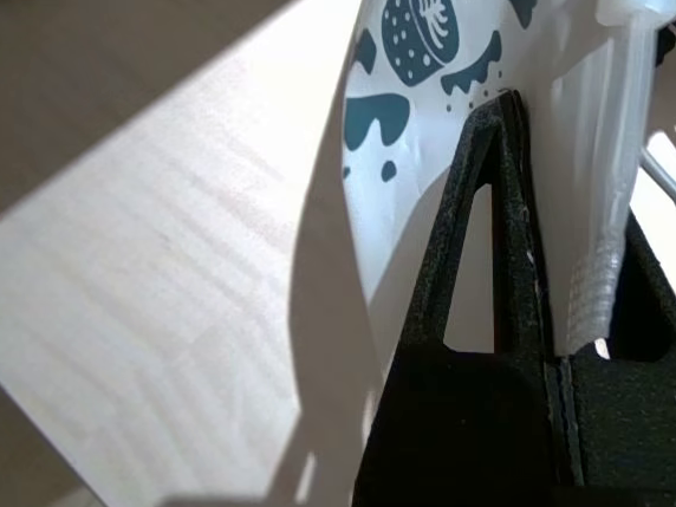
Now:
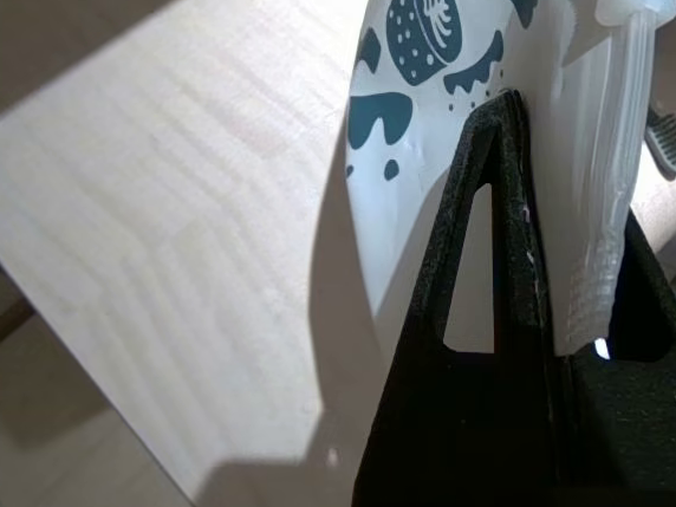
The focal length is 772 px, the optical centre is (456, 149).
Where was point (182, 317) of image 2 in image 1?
[205, 432]
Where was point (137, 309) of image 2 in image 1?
[156, 426]
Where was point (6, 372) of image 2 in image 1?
out of view
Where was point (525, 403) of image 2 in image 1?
on the gripper
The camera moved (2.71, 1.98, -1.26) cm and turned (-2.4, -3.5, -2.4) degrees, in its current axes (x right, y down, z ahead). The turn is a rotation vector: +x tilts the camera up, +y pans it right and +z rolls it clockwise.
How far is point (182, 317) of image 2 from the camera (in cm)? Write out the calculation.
Match in image 1: (205, 432)
Lens distortion: small
Without the rotation = (205, 432) rotated by (2.4, 3.5, 2.4) degrees = (249, 382)
Disparity in x = 249 - 182 = 67 px
Pixels from centre = 249 - 456 = -207 px
Depth = (focal length * move right - pixels from centre * move ahead) / disparity = (772 * 2.71 - (-207) * (-1.26)) / 67 = (2092.12 - 260.82) / 67 = 1831.3 / 67 = 27.3 cm
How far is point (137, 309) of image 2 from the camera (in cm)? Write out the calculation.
Match in image 1: (156, 426)
Lens distortion: small
Without the rotation = (156, 426) rotated by (2.4, 3.5, 2.4) degrees = (203, 373)
Disparity in x = 203 - 137 = 66 px
Pixels from centre = 203 - 456 = -253 px
Depth = (focal length * move right - pixels from centre * move ahead) / disparity = (772 * 2.71 - (-253) * (-1.26)) / 66 = (2092.12 - 318.78) / 66 = 1773.34 / 66 = 26.9 cm
